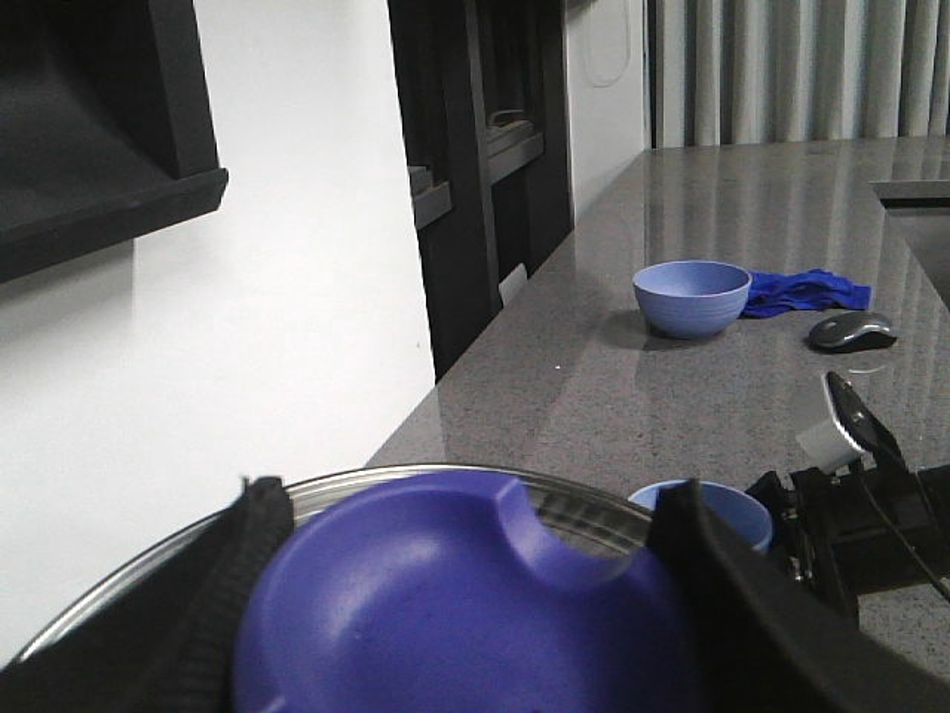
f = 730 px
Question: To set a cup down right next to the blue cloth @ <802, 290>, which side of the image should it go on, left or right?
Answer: Right

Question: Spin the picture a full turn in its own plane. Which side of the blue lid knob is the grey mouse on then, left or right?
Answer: Right

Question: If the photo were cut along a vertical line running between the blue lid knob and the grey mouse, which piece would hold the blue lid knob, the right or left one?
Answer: Left

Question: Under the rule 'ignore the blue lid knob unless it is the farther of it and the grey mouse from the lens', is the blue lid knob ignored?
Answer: Yes

